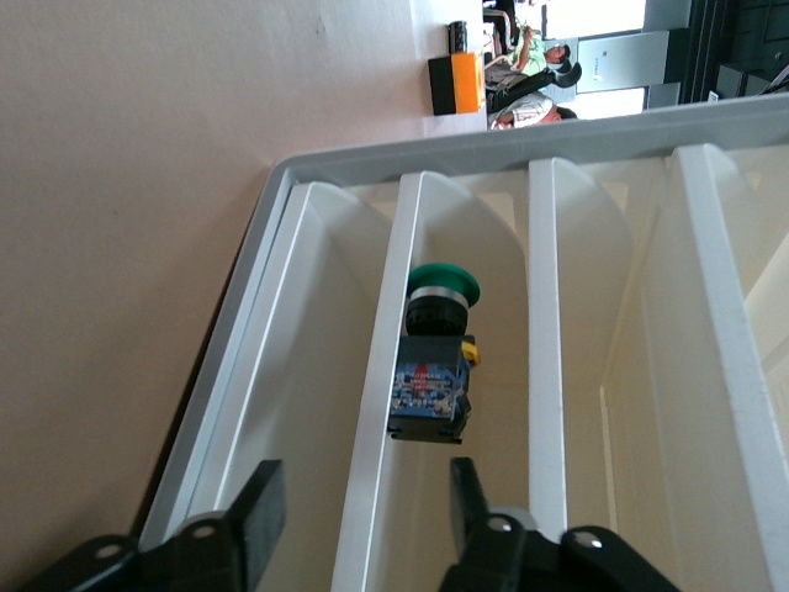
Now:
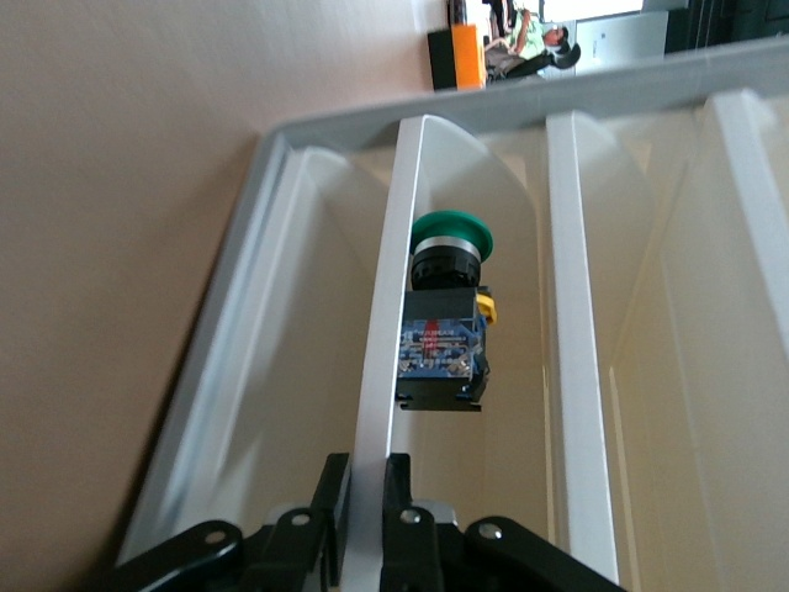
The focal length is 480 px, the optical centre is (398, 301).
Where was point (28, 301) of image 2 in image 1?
[65, 328]
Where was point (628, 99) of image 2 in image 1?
[604, 146]
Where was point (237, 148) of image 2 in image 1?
[247, 182]
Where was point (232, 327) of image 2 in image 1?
[239, 348]
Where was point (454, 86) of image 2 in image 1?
[453, 112]
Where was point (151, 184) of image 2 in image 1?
[170, 219]
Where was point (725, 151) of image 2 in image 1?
[687, 198]
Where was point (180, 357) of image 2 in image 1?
[191, 375]
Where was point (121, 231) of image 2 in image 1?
[144, 263]
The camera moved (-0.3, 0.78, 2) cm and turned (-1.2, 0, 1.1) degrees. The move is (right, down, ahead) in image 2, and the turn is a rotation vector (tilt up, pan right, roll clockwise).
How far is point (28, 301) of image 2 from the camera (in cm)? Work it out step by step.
In image 1: (65, 328)
Lens distortion: small
Without the rotation = (65, 328) rotated by (1.2, 0, -1.1) degrees = (66, 324)
Disparity in x = 66 − 28 = 38 px
Pixels from centre = 66 − 398 = -332 px
Depth = (focal length × move right − pixels from centre × move ahead) ÷ disparity = (480 × (-0.3) − (-332) × 2) ÷ 38 = (-144 − (-664)) ÷ 38 = 520 ÷ 38 = 13.7 cm
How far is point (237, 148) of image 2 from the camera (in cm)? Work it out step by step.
In image 1: (247, 182)
Lens distortion: small
Without the rotation = (247, 182) rotated by (1.2, 0, -1.1) degrees = (244, 174)
Disparity in y = 174 − 148 = 26 px
Pixels from centre = 174 − 301 = -127 px
Depth = (focal length × move down − pixels from centre × move ahead) ÷ disparity = (480 × 0.78 − (-127) × 2) ÷ 26 = (374.4 − (-254)) ÷ 26 = 628.4 ÷ 26 = 24.2 cm
